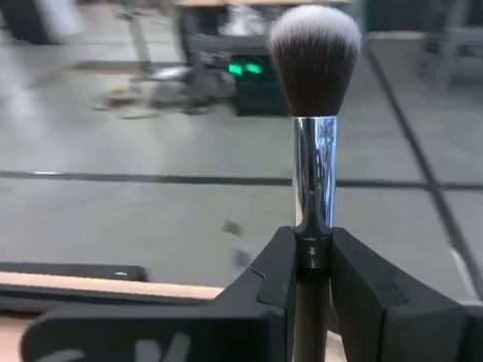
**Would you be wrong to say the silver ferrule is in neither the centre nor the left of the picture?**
no

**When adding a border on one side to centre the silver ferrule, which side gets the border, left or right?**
right

